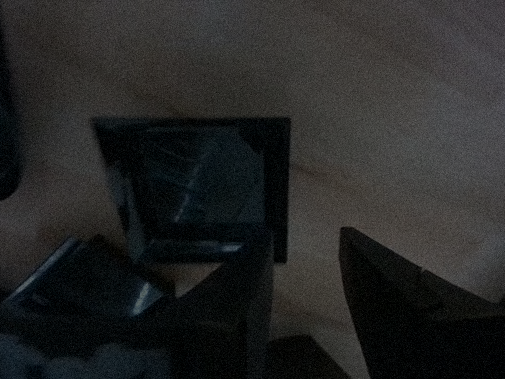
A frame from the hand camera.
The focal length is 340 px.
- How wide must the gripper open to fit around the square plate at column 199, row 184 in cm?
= 6.8
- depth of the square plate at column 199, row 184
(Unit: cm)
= 12.9
